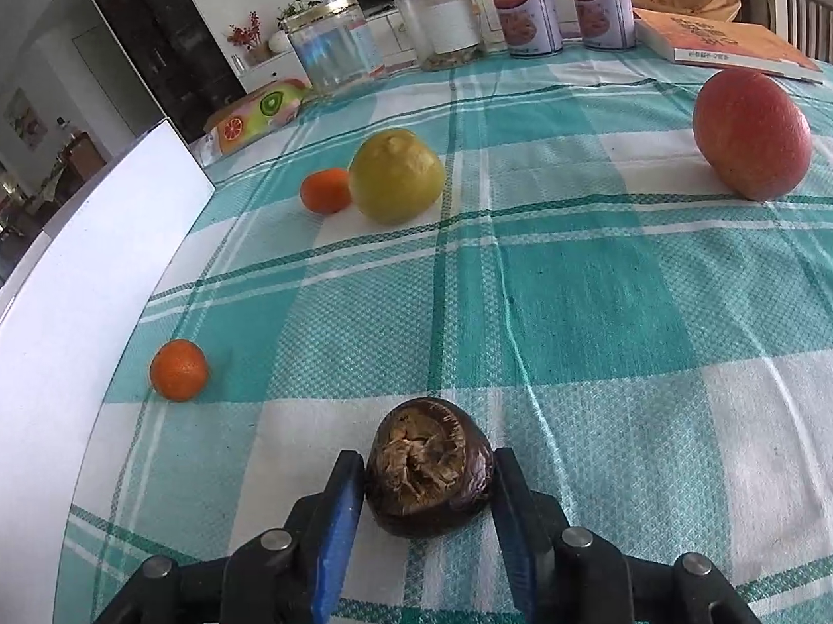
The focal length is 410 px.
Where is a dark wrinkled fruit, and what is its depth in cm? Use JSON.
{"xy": [428, 466], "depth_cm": 10.4}
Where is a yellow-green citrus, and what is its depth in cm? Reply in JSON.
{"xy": [396, 175], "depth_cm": 18.3}
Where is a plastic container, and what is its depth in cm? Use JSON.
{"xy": [441, 25], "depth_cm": 32.6}
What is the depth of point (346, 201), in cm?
23.8
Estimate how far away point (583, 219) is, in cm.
17.3
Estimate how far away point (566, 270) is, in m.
0.161
